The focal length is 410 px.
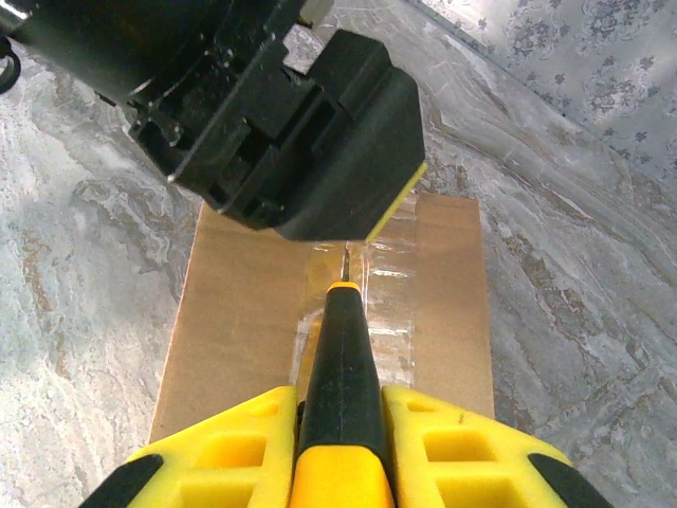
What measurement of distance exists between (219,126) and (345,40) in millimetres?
48

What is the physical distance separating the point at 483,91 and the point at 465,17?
0.365 feet

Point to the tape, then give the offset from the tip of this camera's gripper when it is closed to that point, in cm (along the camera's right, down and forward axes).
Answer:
[389, 264], offset (2.2, -3.1, 9.8)

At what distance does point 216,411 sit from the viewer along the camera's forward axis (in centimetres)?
15.2

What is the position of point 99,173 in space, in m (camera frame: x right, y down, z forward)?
(-0.208, -0.071, 0.356)

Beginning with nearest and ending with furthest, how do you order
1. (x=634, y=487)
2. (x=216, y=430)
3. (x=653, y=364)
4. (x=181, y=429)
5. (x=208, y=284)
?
(x=216, y=430), (x=181, y=429), (x=208, y=284), (x=634, y=487), (x=653, y=364)

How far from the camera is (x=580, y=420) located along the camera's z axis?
0.349 meters

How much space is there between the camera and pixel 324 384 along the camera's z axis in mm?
80

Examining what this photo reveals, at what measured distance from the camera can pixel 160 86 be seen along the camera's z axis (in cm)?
11.0

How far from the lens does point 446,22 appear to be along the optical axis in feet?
1.724

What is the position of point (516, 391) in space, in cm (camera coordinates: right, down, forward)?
(15.0, 11.6, 34.9)

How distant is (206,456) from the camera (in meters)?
0.071

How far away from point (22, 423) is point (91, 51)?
0.286 meters

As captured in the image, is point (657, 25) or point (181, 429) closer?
point (181, 429)

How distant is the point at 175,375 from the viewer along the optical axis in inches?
6.13

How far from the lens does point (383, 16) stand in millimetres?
503

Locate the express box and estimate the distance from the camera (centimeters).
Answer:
[243,316], 16.9 centimeters

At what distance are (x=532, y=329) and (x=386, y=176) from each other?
303 mm

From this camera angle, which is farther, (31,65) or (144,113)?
(31,65)
